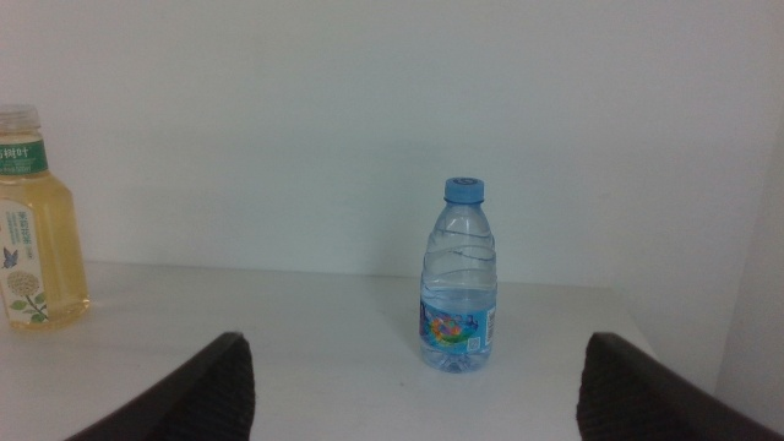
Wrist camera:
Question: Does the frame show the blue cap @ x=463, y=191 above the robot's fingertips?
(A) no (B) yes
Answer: B

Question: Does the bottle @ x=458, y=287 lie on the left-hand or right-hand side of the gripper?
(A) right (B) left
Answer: A

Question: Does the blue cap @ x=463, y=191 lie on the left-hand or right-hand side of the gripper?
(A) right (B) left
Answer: A

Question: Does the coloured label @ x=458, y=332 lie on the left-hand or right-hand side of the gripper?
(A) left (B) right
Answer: B

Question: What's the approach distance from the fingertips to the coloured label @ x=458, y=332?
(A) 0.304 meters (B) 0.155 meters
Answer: A

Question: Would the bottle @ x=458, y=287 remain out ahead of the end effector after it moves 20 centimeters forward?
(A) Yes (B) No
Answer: A

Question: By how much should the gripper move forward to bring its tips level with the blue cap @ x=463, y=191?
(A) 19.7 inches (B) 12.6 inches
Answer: B

